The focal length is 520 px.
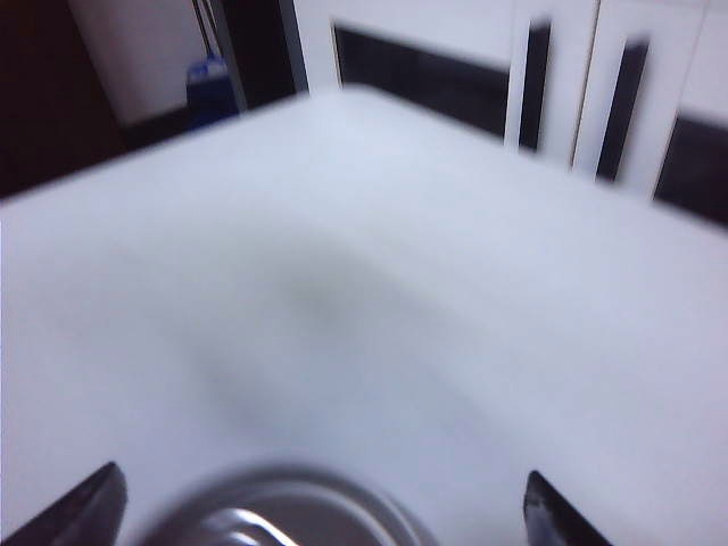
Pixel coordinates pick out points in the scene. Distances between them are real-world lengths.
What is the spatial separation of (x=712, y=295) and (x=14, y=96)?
2.122 meters

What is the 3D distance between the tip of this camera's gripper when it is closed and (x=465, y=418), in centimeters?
14.9

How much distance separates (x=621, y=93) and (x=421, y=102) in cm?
23.2

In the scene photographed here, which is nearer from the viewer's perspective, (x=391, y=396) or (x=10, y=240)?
(x=391, y=396)

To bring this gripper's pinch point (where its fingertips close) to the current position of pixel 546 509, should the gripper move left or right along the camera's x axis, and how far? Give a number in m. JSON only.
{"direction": "right", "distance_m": 0.038}

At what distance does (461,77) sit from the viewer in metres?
0.496

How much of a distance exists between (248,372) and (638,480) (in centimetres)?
18.1

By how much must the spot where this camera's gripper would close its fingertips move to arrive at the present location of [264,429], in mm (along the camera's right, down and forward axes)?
(-40, 35, 142)

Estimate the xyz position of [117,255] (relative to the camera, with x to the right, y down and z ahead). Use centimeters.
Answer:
(-17.3, -1.1, 35.5)

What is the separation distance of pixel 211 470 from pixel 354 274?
0.456ft

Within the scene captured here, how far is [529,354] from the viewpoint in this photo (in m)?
0.257

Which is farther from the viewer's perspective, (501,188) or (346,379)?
(501,188)

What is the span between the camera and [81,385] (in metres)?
0.268

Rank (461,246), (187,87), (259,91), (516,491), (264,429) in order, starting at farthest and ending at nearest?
(187,87), (259,91), (461,246), (264,429), (516,491)

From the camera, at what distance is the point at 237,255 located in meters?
0.344

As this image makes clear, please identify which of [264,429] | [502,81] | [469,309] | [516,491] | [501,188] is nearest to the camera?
[516,491]

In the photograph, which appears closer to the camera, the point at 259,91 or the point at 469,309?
the point at 469,309

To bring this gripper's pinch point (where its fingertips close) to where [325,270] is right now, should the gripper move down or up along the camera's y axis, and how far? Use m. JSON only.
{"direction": "up", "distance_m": 0.038}

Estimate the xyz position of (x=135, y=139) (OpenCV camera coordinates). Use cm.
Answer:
(-100.7, -56.6, 223.2)

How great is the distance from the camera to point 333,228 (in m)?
0.359

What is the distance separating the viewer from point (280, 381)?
0.848 ft

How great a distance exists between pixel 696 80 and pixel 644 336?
19.1 cm

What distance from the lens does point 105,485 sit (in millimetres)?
84

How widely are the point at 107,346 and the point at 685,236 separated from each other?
1.135ft

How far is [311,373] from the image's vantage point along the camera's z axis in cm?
26.1

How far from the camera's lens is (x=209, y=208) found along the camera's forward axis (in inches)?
15.49

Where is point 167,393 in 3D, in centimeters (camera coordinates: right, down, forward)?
(-10.1, 6.1, 25.9)
